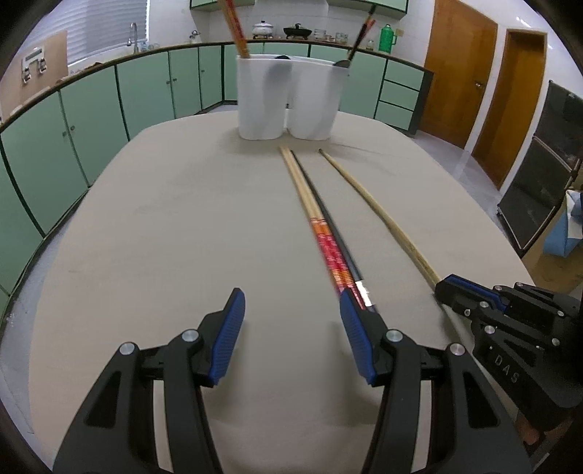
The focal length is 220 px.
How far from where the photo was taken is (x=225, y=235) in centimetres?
16.9

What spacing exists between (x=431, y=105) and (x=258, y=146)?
2808 mm

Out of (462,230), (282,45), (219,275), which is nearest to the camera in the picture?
(219,275)

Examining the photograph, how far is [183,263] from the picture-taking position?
0.148 meters

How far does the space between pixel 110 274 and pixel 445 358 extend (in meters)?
0.215

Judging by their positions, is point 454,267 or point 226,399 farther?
point 454,267

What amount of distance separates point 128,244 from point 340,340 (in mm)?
181

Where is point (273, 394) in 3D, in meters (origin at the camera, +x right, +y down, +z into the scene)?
(-0.011, 0.083, 0.098)

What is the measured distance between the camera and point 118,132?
1.002 metres

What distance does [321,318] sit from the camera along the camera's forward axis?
0.428 feet

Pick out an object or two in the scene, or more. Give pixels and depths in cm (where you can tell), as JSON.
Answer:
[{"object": "blue box", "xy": [568, 233]}, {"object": "red-patterned chopsticks", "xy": [330, 252], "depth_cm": 16.1}, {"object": "white two-cup holder", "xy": [288, 102], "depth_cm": 26.2}, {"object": "dark appliance", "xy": [543, 175]}]

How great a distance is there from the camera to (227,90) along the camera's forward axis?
2.006 metres

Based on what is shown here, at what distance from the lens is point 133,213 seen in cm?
17.7

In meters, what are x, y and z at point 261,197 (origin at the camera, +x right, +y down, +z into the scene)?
(-0.029, -0.037, 0.203)

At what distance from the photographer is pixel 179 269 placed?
0.473 feet

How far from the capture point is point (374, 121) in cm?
40.6

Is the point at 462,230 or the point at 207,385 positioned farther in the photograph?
the point at 462,230

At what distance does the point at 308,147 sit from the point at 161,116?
1674 millimetres
